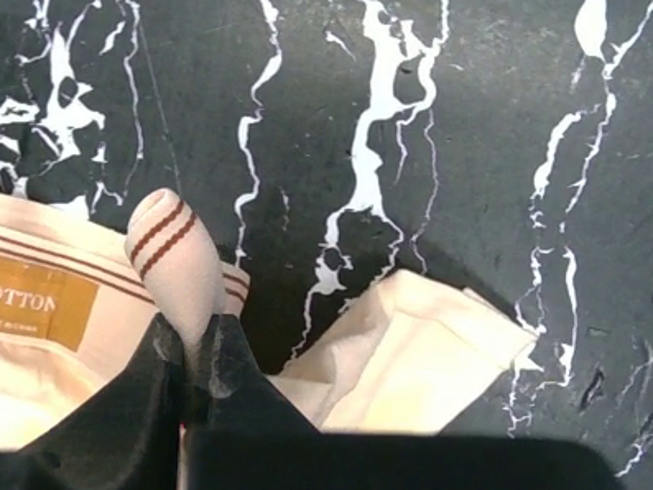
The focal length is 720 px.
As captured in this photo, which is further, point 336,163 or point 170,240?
point 336,163

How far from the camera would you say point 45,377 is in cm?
22.6

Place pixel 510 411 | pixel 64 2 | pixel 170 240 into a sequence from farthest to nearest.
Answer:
1. pixel 510 411
2. pixel 64 2
3. pixel 170 240

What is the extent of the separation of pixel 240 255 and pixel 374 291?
0.04 metres

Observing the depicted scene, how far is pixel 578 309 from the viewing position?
23.0 centimetres

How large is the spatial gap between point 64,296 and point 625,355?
0.18m

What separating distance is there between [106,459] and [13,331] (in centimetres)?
17.3

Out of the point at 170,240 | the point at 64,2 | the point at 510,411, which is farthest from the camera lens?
the point at 510,411

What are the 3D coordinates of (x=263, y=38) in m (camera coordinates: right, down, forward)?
(-0.019, -0.062, 0.215)

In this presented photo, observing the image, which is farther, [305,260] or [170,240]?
[305,260]

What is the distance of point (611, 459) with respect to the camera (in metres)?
0.24

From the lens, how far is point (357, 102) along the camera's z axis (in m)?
0.22

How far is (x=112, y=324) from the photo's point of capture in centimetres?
22.5

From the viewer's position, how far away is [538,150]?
22.0cm

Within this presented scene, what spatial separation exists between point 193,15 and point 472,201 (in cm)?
10.2

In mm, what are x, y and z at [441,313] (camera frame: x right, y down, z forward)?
(34, 21, 225)

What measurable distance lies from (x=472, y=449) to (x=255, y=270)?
0.20 m

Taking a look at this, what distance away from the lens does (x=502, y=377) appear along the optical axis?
235 millimetres

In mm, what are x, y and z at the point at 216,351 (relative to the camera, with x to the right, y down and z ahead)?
(-18, 17, 116)

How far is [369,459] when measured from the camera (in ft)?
0.11

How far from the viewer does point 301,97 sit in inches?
8.59

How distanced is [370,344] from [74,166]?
110mm

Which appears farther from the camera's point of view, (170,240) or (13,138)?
(13,138)
